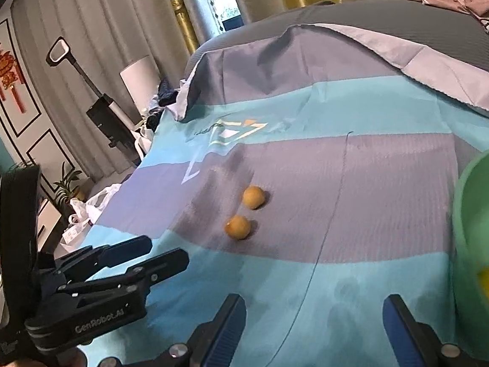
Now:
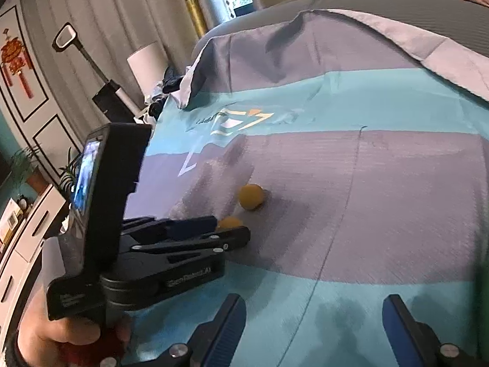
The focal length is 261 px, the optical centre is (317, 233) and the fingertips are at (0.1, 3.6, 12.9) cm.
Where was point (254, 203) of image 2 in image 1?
[256, 203]
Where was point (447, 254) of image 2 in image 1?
[426, 234]
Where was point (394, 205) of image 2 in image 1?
[379, 197]
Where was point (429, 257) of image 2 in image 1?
[411, 238]
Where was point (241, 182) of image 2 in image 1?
[244, 185]
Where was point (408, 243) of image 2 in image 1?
[393, 227]
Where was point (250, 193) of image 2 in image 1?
[252, 194]
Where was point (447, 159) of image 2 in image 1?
[424, 156]
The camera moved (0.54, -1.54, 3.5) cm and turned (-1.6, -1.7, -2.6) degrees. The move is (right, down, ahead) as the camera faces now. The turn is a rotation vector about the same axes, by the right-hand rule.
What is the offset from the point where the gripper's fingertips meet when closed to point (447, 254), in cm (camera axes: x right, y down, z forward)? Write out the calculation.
Same point in image 1: (426, 234)
Lens distortion: too large to triangulate
Estimated depth ≈ 15.5 cm
Right of the camera ≈ 8.5 cm
Down from the camera ≈ 1.4 cm
From the fingertips = (right, down, depth) - fingertips = (8.5, 1.4, 15.5) - (0.1, 3.6, 12.9) = (8.4, -2.2, 2.6) cm
Between the fingers? no
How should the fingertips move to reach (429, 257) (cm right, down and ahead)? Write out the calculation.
Same point in image 1: (411, 238)
Lens distortion: too large to triangulate
Estimated depth ≈ 16.3 cm
Right of the camera ≈ 7.5 cm
Down from the camera ≈ 1.6 cm
From the fingertips = (right, down, depth) - fingertips = (7.5, 1.6, 16.3) - (0.1, 3.6, 12.9) = (7.4, -2.0, 3.4) cm
Between the fingers? no
